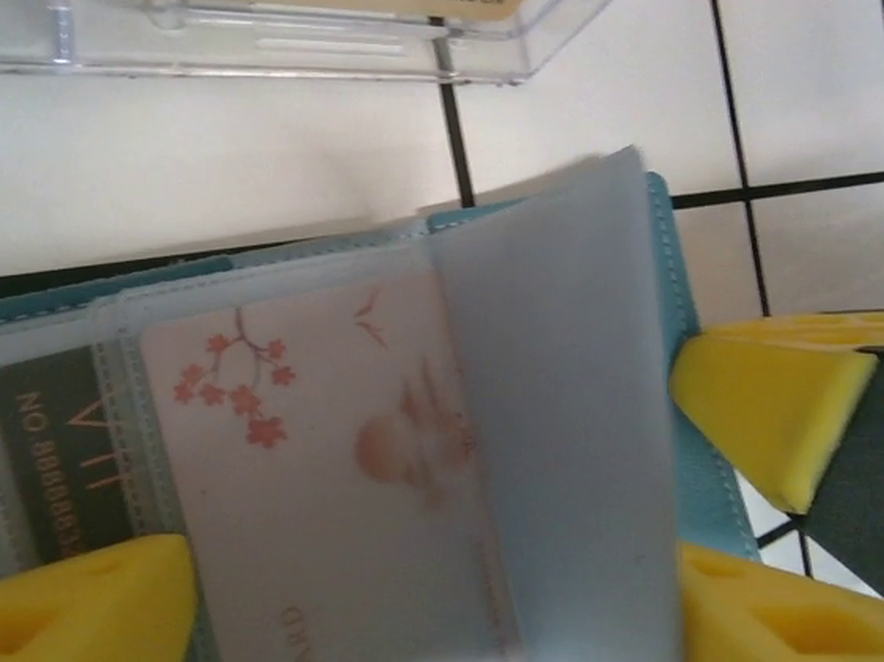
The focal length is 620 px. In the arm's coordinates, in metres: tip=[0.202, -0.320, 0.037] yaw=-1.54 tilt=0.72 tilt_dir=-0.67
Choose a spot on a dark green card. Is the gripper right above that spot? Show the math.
Dark green card: pixel (49, 459)
Where the gripper would land: (387, 554)
Error right in the picture ≈ -0.048 m
Error up in the picture ≈ 0.018 m
Picture right, in the arm's axes = (cos(yaw), sin(yaw)) = (cos(-1.54), sin(-1.54)) = (0.031, -1.000)
Picture up, in the arm's axes = (-sin(yaw), cos(yaw)) = (1.000, 0.031)
Move = error right × picture right + error up × picture up = -0.048 × (0.031, -1.000) + 0.018 × (1.000, 0.031) = (0.017, 0.049) m
New position = tip + move = (0.202, -0.320) + (0.017, 0.049) = (0.219, -0.271) m
Length of the move = √(0.017² + 0.049²) = 0.052 m
Lined up (within 0.02 m)? 0.052 ≥ 0.02, so no
